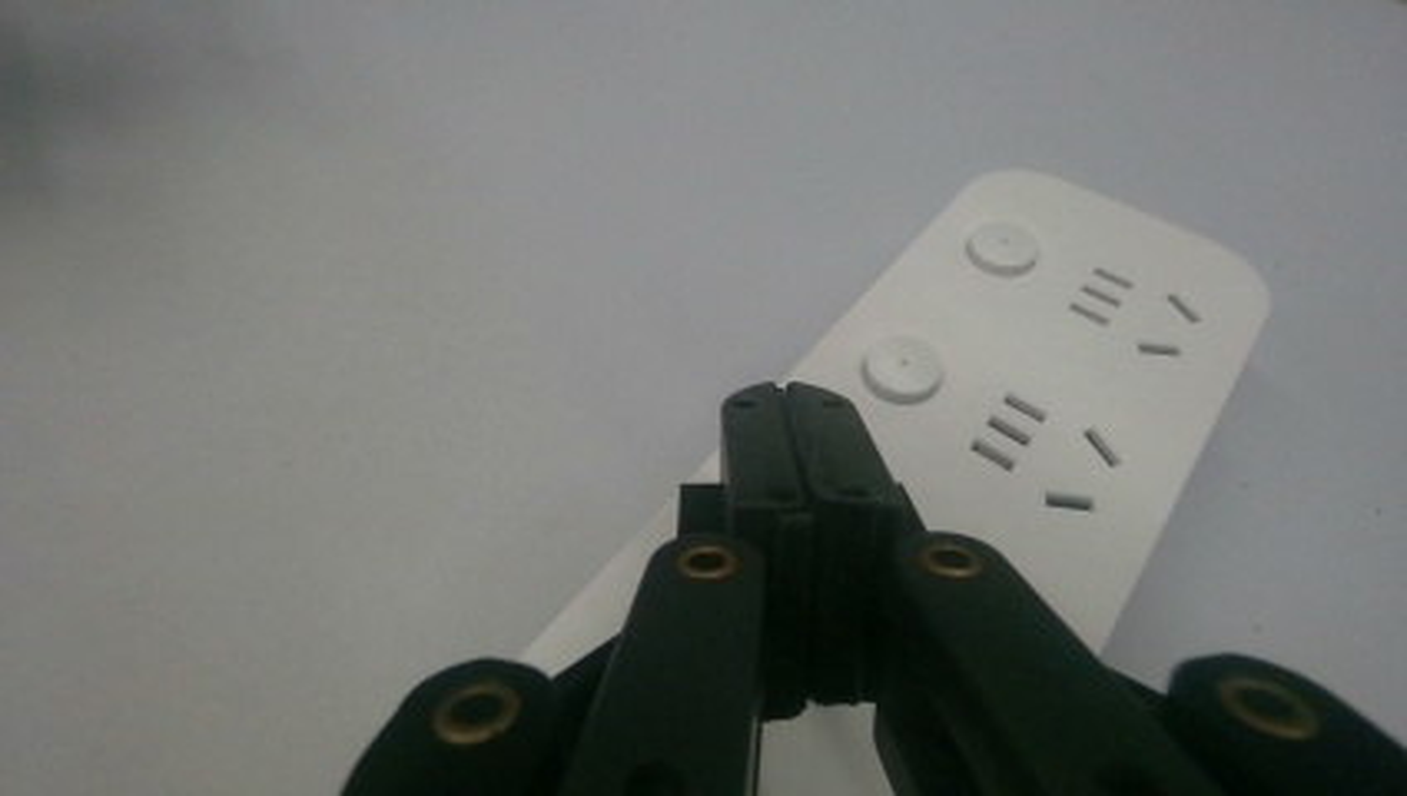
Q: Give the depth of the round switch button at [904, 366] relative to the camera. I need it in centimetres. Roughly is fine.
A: The camera is 13 cm from the round switch button at [904, 366].
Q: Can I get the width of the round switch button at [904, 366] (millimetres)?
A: My estimate is 14 mm.
